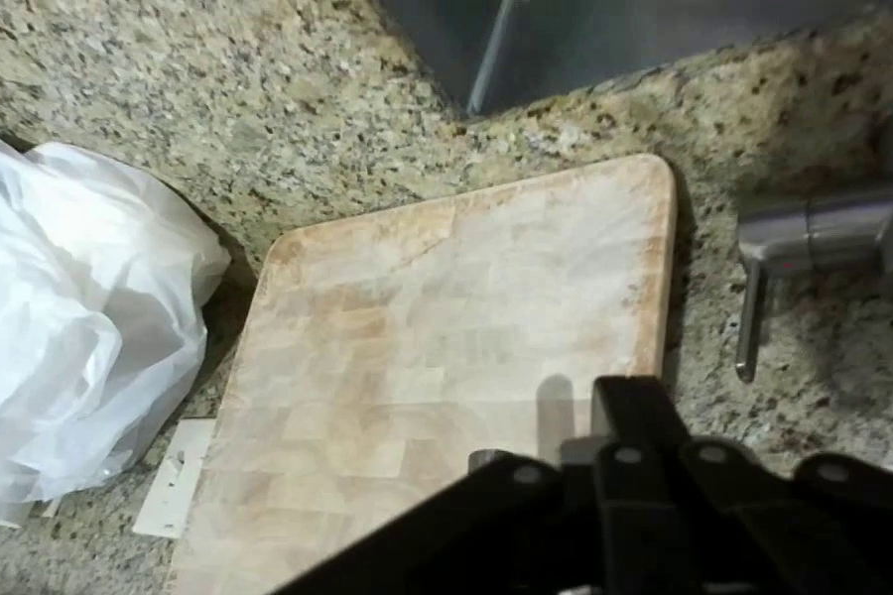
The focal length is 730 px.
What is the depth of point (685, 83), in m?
0.413
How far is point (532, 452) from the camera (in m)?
0.421
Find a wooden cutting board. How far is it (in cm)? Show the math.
Pixel: (446, 310)
Edge pixels: (187, 522), (662, 161)
Size in the image = √((662 - 187)² + (522 - 161)²) = 597 px
True size ≈ 43.7 cm
Depth = focal length × true size / size in the image = 730 × 43.7 / 597 = 53.4 cm
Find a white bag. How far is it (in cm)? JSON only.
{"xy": [42, 373], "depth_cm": 57.1}
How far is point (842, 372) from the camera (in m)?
0.408
